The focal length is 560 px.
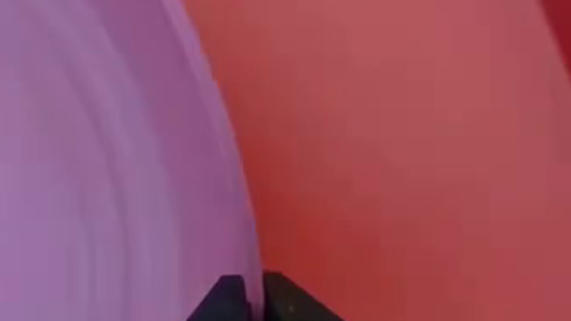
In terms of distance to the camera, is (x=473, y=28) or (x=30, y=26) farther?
(x=473, y=28)

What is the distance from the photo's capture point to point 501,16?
0.652 ft

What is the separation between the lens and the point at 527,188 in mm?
192

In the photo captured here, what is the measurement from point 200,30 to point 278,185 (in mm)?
66

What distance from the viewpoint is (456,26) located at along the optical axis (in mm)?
200

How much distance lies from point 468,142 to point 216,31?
9.6 cm

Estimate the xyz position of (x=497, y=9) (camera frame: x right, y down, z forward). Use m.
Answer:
(0.067, -0.048, 0.199)

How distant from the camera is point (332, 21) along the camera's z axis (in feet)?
0.679

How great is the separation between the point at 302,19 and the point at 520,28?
0.229ft

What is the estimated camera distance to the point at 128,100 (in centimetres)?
12.6

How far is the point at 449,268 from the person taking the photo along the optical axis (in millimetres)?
193

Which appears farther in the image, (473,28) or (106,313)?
(473,28)

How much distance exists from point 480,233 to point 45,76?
143mm

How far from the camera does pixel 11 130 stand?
5.19 inches

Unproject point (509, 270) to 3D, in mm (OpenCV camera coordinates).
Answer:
(70, 35, 190)

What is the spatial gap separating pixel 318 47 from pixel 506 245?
0.298ft

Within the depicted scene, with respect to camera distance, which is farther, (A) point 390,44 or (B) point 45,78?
(A) point 390,44

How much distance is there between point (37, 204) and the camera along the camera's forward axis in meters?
0.134

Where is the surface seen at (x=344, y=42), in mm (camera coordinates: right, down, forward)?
(19, -41, 206)

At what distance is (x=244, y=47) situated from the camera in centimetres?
21.0

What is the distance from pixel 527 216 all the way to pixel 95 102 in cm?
14.0
